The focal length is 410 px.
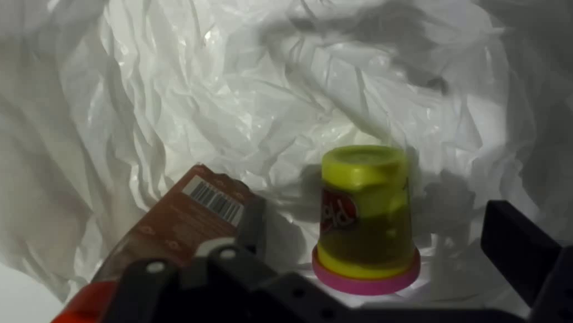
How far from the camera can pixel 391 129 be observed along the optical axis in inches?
7.39

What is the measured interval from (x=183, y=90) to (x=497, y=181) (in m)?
0.156

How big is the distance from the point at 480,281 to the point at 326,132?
0.112 metres

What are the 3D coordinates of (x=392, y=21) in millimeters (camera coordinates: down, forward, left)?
(-58, 166, -44)

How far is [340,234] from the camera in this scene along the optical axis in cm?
17.6

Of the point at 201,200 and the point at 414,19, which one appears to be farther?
the point at 201,200

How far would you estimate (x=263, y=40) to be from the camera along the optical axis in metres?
0.182

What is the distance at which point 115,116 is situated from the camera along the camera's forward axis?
19.9 cm

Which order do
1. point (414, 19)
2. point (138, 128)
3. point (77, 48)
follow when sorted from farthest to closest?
1. point (138, 128)
2. point (77, 48)
3. point (414, 19)

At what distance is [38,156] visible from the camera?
0.172m

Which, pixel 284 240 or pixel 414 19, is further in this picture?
pixel 284 240

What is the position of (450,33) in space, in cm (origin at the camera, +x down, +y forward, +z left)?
(-5.3, 16.5, -6.7)

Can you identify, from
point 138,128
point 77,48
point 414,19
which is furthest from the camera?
point 138,128

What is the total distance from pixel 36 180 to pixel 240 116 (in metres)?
0.090

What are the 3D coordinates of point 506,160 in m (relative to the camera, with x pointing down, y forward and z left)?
(0.000, 0.184, -0.101)

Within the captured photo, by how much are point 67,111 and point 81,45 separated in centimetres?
3.1

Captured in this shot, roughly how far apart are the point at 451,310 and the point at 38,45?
7.13 inches

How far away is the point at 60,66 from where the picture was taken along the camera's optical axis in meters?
0.180

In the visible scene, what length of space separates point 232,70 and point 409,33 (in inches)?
3.18

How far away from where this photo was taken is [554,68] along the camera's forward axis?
6.45 inches

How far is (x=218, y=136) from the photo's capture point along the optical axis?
0.671 ft

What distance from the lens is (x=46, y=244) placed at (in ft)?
0.574

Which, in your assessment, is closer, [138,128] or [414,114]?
[414,114]
